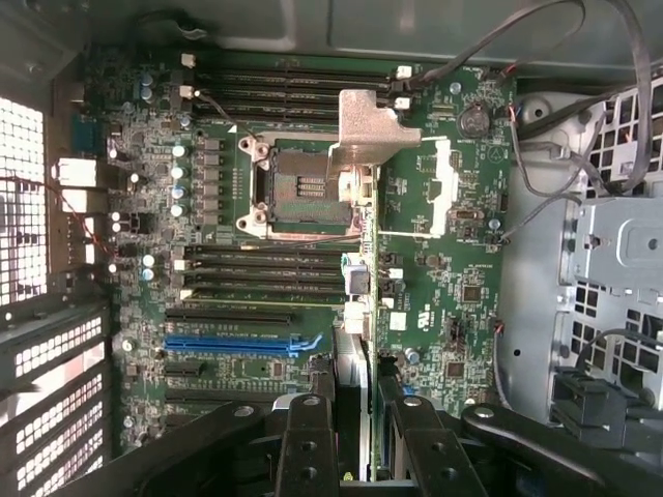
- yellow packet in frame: Nope
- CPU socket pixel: [301, 192]
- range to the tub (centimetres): Can't see any tub
